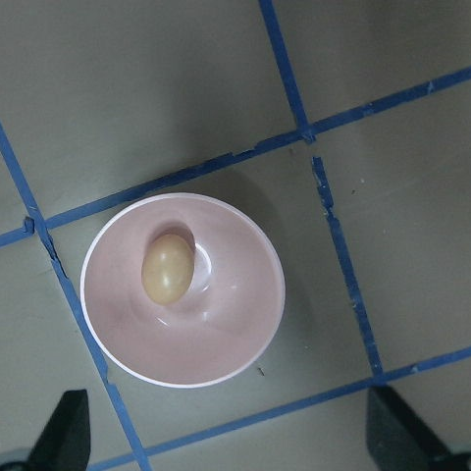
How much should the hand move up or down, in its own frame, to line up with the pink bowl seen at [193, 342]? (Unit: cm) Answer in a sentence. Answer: The gripper should go 5.4 cm down.
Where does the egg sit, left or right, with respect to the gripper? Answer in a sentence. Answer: Pretty sure it's left.
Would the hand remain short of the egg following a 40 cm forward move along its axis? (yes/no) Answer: no
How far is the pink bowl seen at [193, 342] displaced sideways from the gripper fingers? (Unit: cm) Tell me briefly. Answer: Probably 0.9 cm to the left.
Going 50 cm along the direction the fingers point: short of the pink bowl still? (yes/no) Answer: no
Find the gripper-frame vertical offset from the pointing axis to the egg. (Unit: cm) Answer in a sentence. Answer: Moving 1.7 cm up aligns it.
